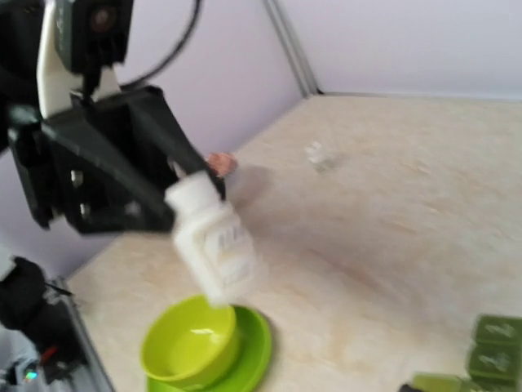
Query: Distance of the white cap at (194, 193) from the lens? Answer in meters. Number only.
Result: 0.192
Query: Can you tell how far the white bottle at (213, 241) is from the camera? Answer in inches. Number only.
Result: 7.5
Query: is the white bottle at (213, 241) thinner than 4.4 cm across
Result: yes
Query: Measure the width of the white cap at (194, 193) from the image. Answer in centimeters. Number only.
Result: 2.3
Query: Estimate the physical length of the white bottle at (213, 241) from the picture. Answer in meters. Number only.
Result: 0.062
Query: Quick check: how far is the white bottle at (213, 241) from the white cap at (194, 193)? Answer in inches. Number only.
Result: 0.9
